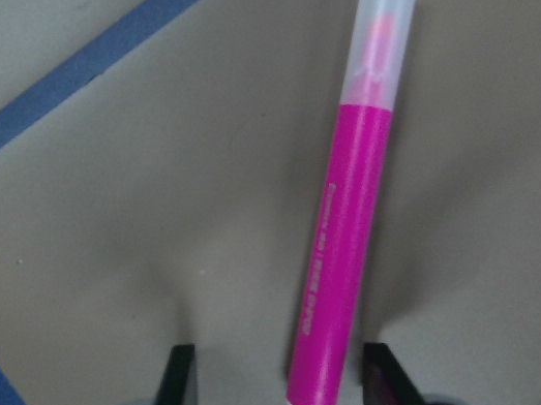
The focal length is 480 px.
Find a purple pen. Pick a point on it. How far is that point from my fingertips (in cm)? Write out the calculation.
Where the fingertips would meet: pixel (278, 370), depth ~ 16.0 cm
Purple pen: pixel (387, 1), depth ~ 13.6 cm
Forward = object depth - fingertip depth = 13.6 - 16.0 = -2.4 cm
Right of the fingertips ~ 2.9 cm
Down from the fingertips ~ -11.3 cm
Distance = sqrt(forward**2 + right**2 + down**2) = sqrt((-2.4)**2 + 2.9**2 + (-11.3)**2) = 11.9 cm
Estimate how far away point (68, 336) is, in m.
0.16
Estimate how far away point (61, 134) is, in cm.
15.7
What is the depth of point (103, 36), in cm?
15.3
